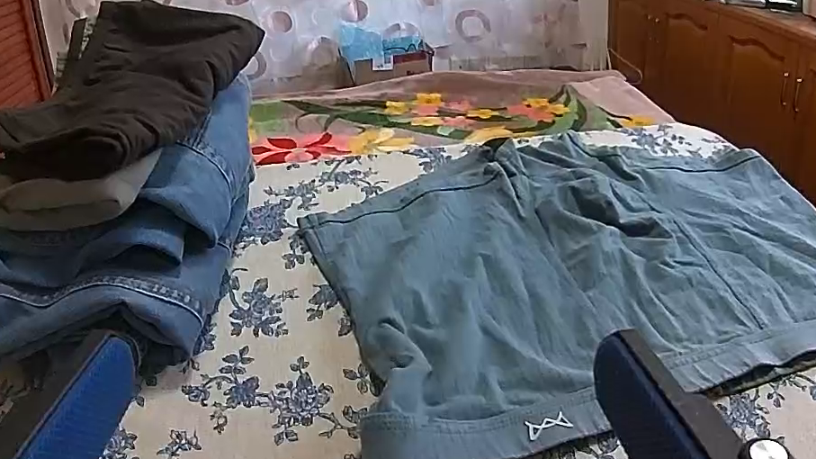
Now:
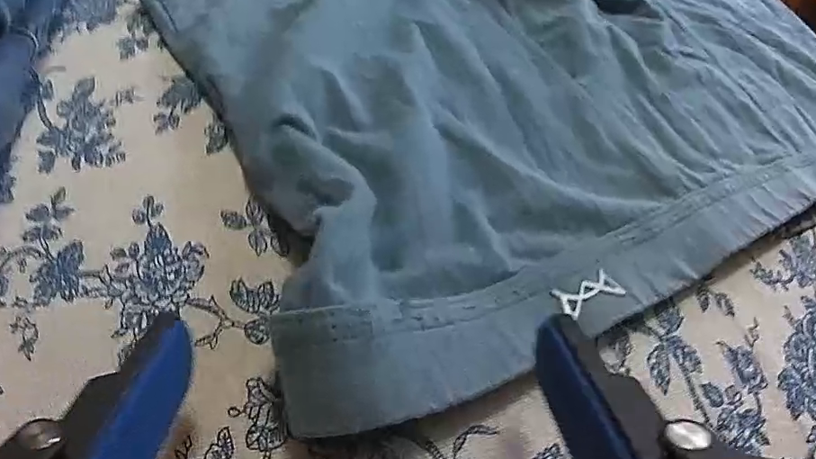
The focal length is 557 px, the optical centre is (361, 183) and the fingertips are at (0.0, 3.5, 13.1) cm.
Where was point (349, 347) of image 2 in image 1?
[396, 433]
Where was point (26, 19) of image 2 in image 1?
[224, 236]
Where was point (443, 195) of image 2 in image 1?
[474, 367]
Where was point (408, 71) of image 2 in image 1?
[468, 290]
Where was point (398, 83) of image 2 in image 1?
[459, 298]
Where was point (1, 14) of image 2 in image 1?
[213, 236]
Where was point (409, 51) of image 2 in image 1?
[472, 276]
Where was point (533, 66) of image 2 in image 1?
[557, 284]
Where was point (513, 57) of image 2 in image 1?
[544, 278]
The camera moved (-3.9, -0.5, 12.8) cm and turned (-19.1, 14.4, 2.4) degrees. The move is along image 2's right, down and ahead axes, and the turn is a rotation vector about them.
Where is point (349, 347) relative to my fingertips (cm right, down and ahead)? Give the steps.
Same point in image 1: (396, 433)
Lens distortion: too large to triangulate
Depth ≈ 12.8 cm
Right of the camera = (x − centre x) × depth ÷ focal length = (349 − 361) × 12.8 ÷ 557 = -0.3 cm
Down from the camera = (y − centre y) × depth ÷ focal length = (347 − 183) × 12.8 ÷ 557 = 3.8 cm
From the fingertips = (right, down, depth) − fingertips = (-0.3, 3.8, 12.8) − (0.0, 3.5, 13.1) = (-0.3, 0.3, -0.3) cm
Would closing now pinch that exact spot? yes
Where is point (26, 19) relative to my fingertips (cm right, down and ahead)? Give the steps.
Same point in image 1: (224, 236)
Lens distortion: too large to triangulate
Depth ≈ 20.3 cm
Right of the camera ≈ -14.6 cm
Down from the camera ≈ -7.1 cm
From the fingertips = (right, down, depth) − fingertips = (-14.6, -7.1, 20.3) − (0.0, 3.5, 13.1) = (-14.6, -10.6, 7.2) cm
Would closing now pinch that exact spot? no
